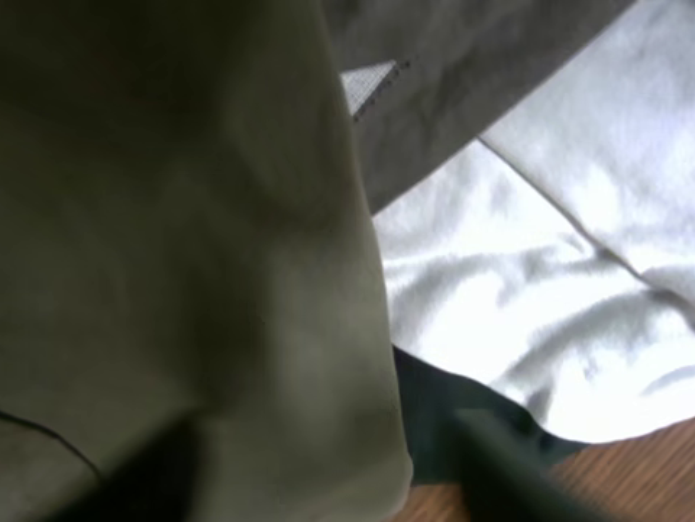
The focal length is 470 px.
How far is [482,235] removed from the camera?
0.430ft

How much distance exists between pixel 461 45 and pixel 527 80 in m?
0.02

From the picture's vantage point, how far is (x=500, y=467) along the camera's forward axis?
0.07 metres

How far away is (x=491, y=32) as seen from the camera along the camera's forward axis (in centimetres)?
11.1

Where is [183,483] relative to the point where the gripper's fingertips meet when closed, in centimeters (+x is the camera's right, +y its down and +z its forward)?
(-2.1, 0.0, -2.3)

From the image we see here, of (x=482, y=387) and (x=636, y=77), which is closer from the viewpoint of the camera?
(x=636, y=77)

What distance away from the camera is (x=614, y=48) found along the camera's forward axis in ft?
0.36

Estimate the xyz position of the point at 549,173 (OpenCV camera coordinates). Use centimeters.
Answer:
(5.0, -2.2, 11.8)

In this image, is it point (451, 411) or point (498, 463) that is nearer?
point (498, 463)

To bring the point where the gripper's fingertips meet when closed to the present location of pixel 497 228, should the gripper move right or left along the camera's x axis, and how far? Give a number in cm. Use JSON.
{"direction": "right", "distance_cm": 4.5}

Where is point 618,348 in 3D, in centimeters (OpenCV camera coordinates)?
(7.3, 2.3, 12.8)

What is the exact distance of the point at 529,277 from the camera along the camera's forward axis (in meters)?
0.13

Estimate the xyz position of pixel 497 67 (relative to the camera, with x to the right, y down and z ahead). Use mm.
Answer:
(36, -46, 114)

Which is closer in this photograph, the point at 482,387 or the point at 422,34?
the point at 422,34

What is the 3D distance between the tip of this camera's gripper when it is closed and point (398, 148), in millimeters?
73

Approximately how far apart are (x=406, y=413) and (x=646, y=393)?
0.07 meters

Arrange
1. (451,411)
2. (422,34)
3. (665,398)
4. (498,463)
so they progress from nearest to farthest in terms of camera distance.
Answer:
(498,463)
(422,34)
(665,398)
(451,411)

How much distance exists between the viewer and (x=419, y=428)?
0.506 feet

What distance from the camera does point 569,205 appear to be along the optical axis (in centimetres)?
11.9

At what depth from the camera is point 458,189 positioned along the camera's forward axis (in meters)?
0.13

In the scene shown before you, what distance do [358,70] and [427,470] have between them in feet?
0.41

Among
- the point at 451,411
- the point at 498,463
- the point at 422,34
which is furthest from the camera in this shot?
the point at 451,411

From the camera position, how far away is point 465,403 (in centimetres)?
15.0

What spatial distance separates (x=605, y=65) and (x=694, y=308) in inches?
2.44

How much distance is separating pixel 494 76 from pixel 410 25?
25 millimetres

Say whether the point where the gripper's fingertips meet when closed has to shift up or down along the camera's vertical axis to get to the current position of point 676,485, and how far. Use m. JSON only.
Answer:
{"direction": "down", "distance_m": 0.033}
